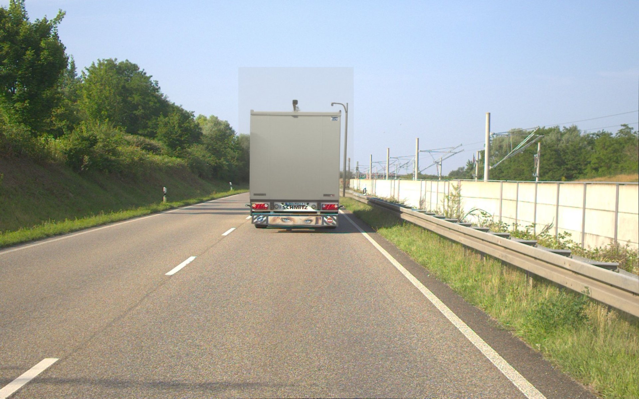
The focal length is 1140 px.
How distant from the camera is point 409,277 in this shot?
16907 millimetres

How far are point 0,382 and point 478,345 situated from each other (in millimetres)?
4262

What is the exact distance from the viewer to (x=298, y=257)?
2087 cm

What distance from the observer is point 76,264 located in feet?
60.8

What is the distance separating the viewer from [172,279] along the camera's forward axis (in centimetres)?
1618

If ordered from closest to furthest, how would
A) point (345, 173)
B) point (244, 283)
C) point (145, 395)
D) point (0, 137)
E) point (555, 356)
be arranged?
point (145, 395) → point (555, 356) → point (244, 283) → point (345, 173) → point (0, 137)

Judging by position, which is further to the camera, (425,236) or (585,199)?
(585,199)

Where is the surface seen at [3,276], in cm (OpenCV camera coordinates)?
(-454, 116, 1650)

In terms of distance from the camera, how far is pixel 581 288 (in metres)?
11.1

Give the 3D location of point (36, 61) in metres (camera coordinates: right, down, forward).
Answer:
(-12.11, -5.76, 49.08)

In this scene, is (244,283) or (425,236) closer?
(244,283)

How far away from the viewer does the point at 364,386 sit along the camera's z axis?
827 centimetres

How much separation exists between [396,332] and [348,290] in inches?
156

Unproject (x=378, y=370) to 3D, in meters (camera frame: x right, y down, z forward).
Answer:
(0.47, 1.35, 8.86)

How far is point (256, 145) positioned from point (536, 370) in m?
20.9

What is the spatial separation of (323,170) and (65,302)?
16.9 metres

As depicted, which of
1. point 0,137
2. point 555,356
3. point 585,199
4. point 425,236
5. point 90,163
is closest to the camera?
point 555,356

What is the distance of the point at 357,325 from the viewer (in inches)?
455

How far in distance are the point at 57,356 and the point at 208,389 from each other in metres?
1.89

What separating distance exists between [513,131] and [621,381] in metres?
67.7

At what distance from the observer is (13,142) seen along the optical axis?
4512cm

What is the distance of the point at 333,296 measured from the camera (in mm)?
14357

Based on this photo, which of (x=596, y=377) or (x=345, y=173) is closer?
(x=596, y=377)
